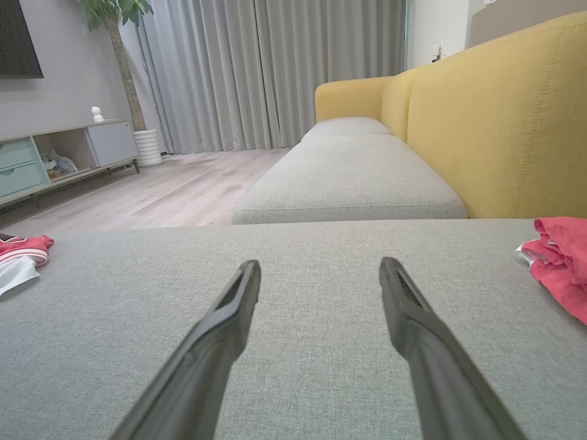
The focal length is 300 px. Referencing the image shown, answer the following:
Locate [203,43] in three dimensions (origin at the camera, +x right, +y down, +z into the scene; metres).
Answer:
(-1.011, -1.988, 3.603)

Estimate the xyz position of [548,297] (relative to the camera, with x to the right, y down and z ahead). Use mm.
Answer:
(235, 71, 251)

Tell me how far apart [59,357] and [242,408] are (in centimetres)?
17.8

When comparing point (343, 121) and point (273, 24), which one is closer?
point (343, 121)

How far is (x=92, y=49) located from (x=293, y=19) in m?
2.008

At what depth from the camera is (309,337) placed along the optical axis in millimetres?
240

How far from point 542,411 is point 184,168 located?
3262 mm

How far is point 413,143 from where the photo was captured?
1.383 meters

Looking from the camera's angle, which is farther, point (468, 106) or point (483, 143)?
point (468, 106)

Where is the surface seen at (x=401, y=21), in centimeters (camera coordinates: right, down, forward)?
(113.8, -209.0, 321.3)

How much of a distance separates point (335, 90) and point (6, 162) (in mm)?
2496

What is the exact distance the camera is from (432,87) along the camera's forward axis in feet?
3.649

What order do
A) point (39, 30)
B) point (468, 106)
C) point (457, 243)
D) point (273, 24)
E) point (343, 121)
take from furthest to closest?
point (273, 24), point (39, 30), point (343, 121), point (468, 106), point (457, 243)

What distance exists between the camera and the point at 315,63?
3482 millimetres

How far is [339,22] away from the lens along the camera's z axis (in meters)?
3.308

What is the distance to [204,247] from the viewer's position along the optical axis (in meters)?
0.423

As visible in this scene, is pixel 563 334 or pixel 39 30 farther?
pixel 39 30

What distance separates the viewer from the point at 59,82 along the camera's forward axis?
270.5 cm

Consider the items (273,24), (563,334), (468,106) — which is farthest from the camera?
(273,24)

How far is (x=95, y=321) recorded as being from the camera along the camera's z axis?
29.3 centimetres

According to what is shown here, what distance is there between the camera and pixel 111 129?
2.733 metres

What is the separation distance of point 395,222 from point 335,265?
0.169 m

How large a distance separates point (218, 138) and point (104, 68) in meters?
1.295
